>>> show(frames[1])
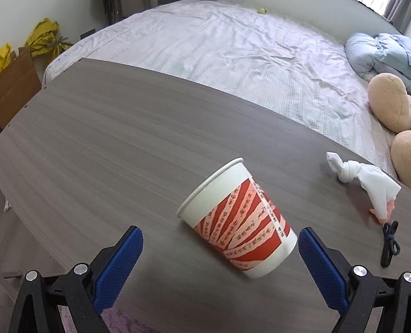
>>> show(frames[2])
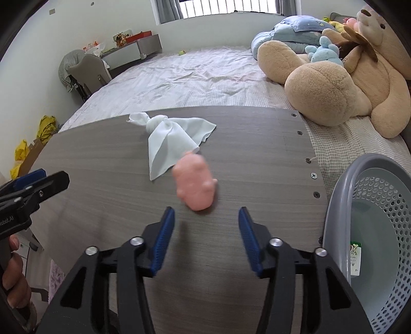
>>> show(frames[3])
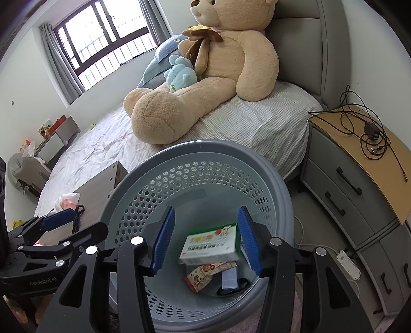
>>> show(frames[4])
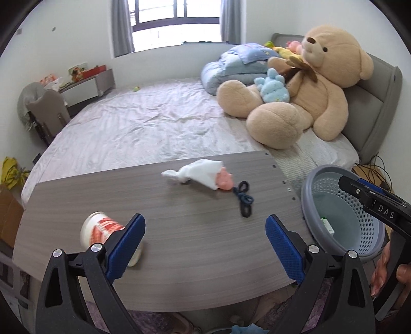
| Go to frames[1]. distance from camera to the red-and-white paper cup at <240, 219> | 5.1 inches |
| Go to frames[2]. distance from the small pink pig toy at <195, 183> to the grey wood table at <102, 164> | 6.8 inches |
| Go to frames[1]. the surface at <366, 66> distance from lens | 25.5 inches |
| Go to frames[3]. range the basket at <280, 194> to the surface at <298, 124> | 17.6 inches |
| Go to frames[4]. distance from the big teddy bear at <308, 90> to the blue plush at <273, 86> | 8.8 inches |
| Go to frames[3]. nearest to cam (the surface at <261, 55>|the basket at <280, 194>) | The basket at <280, 194> |
